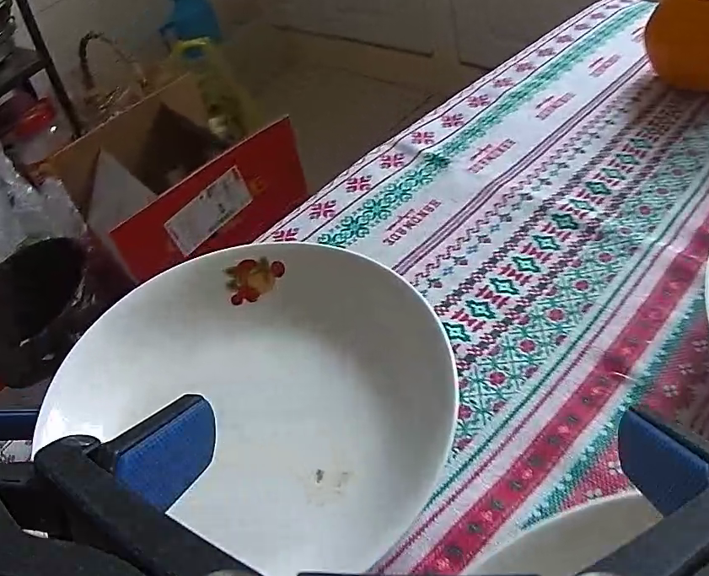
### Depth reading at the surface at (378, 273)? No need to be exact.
Approximately 27 cm

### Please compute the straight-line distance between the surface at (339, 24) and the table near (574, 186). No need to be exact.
Approximately 142 cm

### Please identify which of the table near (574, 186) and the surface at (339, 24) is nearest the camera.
The table near (574, 186)

